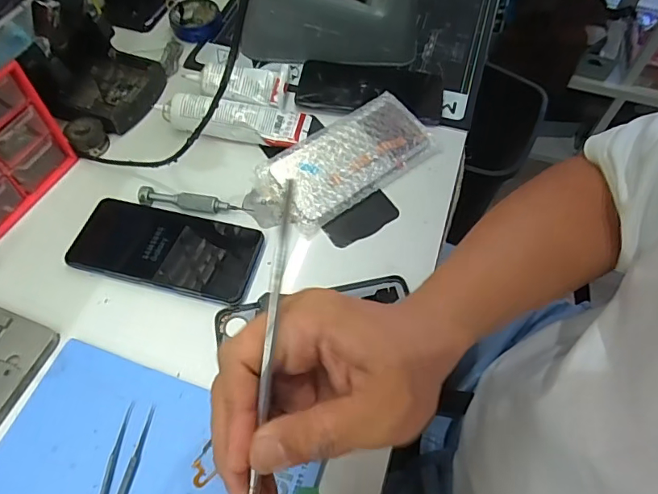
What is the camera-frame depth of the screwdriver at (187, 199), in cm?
44.7
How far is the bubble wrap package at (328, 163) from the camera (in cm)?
47.0
